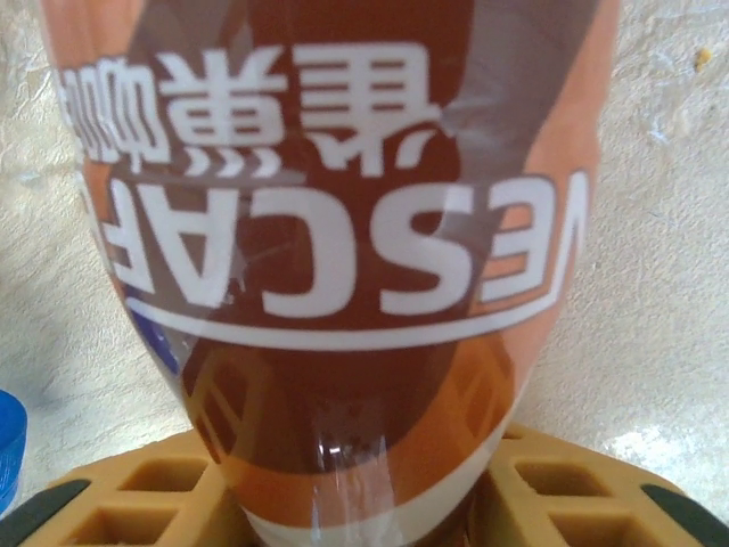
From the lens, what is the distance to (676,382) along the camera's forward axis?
8.5cm

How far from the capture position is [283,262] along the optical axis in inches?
1.86

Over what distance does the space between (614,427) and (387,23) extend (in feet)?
0.281

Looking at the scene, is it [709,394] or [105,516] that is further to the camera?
[709,394]

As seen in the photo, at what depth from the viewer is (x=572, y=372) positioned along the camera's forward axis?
8.7 centimetres

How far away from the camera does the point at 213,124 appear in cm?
4.6

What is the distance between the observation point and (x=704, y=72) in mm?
75

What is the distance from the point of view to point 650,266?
82 millimetres

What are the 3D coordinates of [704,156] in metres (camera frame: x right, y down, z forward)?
(0.059, -0.020, 0.077)

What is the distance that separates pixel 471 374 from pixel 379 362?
0.012m

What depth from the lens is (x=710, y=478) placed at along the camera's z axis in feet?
0.286

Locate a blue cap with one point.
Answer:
(9, 445)

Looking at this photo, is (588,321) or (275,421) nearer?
(275,421)

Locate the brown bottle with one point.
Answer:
(342, 228)

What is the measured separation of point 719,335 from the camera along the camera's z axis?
82mm

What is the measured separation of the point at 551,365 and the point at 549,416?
1.1 cm

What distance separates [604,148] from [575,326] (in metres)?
0.033

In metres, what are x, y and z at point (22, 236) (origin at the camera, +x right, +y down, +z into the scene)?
(-0.077, -0.008, 0.100)

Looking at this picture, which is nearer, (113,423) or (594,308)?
(594,308)
